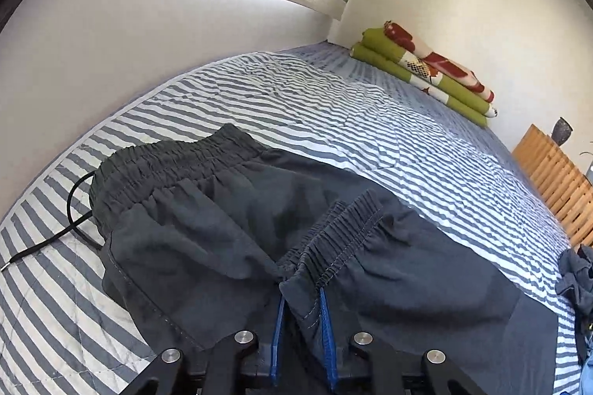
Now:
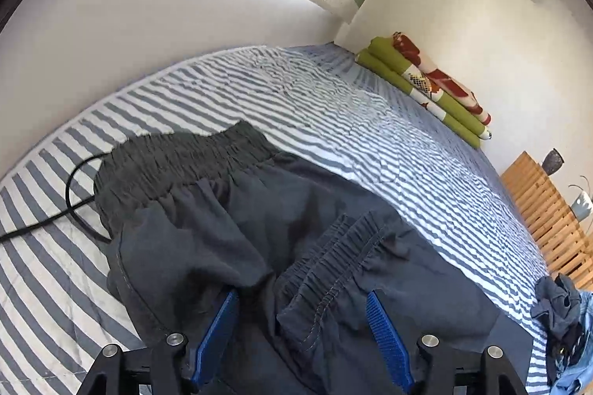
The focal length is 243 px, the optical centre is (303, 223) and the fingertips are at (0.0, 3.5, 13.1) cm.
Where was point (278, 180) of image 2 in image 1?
[263, 176]
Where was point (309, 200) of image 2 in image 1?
[297, 193]
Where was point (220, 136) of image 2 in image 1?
[205, 141]
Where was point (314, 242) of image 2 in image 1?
[307, 231]
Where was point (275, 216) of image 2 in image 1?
[261, 210]
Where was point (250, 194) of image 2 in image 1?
[235, 191]
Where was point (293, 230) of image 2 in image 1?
[282, 222]
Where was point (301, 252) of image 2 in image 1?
[292, 244]
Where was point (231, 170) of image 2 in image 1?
[216, 170]
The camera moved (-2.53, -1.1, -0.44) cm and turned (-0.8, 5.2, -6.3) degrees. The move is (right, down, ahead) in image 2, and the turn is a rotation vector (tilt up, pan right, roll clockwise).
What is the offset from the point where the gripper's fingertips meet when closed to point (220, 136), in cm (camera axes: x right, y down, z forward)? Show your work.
Match in image 1: (205, 141)
Lens distortion: too large to triangulate
Estimated depth: about 18.3 cm
Right of the camera: about -6.9 cm
Down from the camera: about -7.2 cm
Offset = (right, down, depth) - fingertips = (-6.9, -7.2, 18.3) - (0.0, 3.5, 13.1) = (-6.9, -10.7, 5.2) cm
Between the fingers? no
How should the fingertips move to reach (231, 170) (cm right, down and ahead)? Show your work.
Match in image 1: (216, 170)
Lens distortion: too large to triangulate
Estimated depth: about 16.7 cm
Right of the camera: about -5.2 cm
Down from the camera: about -3.9 cm
Offset = (right, down, depth) - fingertips = (-5.2, -3.9, 16.7) - (0.0, 3.5, 13.1) = (-5.2, -7.4, 3.6) cm
Between the fingers? no
